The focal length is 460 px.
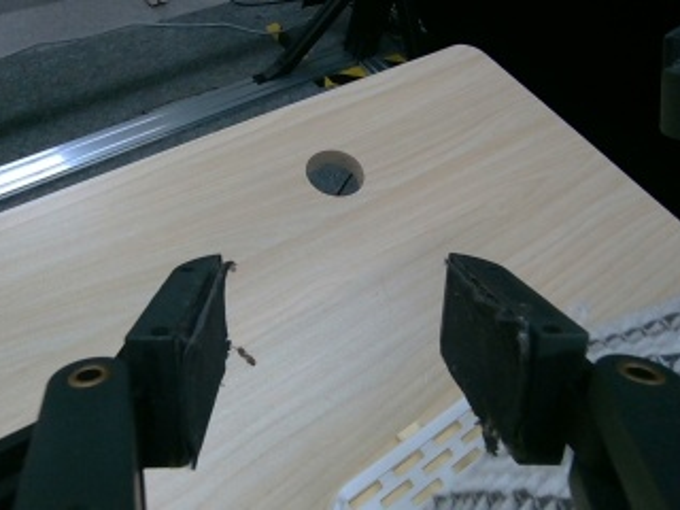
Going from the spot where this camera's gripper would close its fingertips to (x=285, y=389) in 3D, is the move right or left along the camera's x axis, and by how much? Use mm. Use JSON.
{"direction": "left", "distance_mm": 34}

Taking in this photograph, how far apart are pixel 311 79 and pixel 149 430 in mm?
1418

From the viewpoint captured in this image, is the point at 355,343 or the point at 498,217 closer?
the point at 355,343

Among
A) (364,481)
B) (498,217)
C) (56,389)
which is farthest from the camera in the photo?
(498,217)

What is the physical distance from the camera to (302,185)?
0.373 metres

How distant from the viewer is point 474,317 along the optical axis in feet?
0.283

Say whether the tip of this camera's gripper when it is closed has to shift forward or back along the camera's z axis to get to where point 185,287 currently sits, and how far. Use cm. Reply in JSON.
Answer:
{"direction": "back", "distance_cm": 3.1}

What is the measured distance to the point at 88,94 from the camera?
1.185 meters

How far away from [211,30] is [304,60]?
312mm

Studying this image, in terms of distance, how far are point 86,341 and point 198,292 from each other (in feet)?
0.785

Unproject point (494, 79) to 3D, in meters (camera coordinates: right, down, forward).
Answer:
(0.159, -0.183, 0.495)

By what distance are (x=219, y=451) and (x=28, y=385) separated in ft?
0.393

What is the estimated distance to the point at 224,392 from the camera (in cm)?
28.0

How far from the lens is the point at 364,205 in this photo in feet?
1.236

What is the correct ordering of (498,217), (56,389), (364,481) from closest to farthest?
(56,389)
(364,481)
(498,217)

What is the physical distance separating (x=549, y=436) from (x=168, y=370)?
59 millimetres

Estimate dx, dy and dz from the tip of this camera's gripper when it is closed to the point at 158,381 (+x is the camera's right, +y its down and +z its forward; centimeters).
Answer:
(-2.7, 1.2, -4.6)

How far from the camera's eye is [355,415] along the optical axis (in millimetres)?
290

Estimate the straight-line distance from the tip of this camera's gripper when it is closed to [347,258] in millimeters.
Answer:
234

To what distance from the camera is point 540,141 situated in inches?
18.02

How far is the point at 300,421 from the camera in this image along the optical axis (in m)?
0.281

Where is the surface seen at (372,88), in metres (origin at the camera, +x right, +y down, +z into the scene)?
(0.031, -0.162, 0.451)

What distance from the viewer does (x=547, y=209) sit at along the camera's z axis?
414 mm

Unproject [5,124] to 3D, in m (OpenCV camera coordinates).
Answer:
(-0.839, -0.329, 1.079)

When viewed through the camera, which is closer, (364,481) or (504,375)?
(504,375)

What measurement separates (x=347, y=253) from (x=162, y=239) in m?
0.136

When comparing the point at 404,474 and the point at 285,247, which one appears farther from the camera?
the point at 285,247
